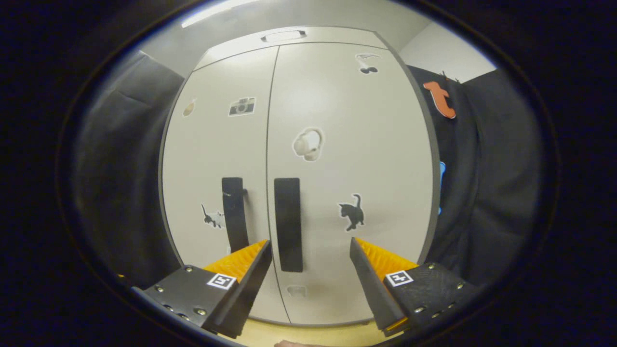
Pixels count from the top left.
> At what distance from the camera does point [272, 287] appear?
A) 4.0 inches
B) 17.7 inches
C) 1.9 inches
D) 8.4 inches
D) 8.4 inches
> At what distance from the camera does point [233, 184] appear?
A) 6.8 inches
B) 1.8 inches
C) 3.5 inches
A) 6.8 inches
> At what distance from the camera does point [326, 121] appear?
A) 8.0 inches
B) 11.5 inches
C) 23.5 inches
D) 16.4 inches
A) 8.0 inches
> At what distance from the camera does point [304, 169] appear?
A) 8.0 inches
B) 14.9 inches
A) 8.0 inches
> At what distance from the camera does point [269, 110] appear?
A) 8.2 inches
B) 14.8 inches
A) 8.2 inches
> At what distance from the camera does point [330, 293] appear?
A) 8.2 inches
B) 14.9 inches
A) 8.2 inches
